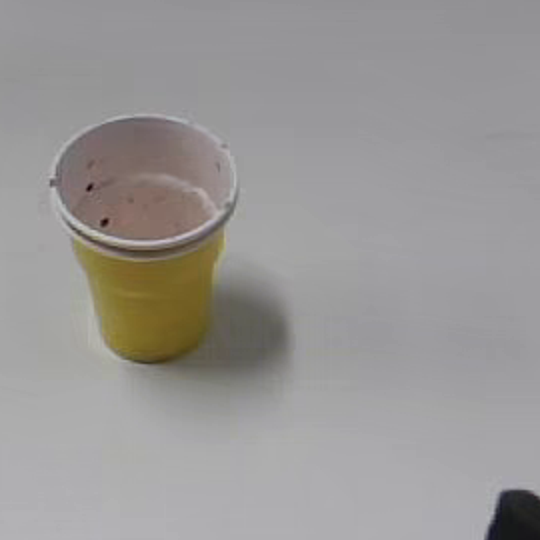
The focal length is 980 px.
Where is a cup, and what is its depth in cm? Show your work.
Position in the image: (143, 183)
Opposite edges: (119, 119), (201, 338)
Size in pixels = √((201 - 119)² + (338 - 119)²) = 234 px
Physical size ≈ 9.2 cm
Depth = focal length · physical size / size in pixels = 980 · 9.2 / 234 = 38.5 cm
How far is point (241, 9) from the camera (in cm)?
55.6
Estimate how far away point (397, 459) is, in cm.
38.0
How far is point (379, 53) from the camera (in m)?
0.54
